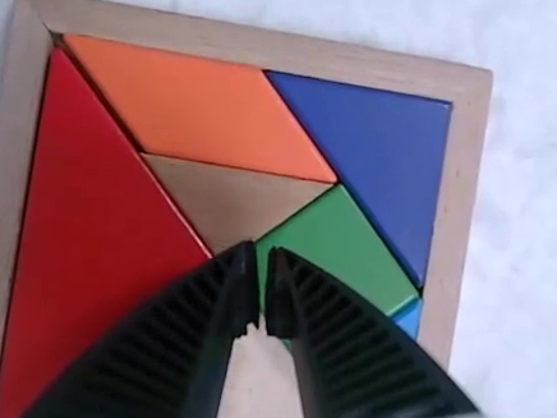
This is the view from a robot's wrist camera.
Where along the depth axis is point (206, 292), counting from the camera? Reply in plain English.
11.8 cm from the camera.
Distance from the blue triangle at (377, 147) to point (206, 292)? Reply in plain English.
~5.6 cm
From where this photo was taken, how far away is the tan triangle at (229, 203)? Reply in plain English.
The tan triangle at (229, 203) sits about 14.3 cm away.
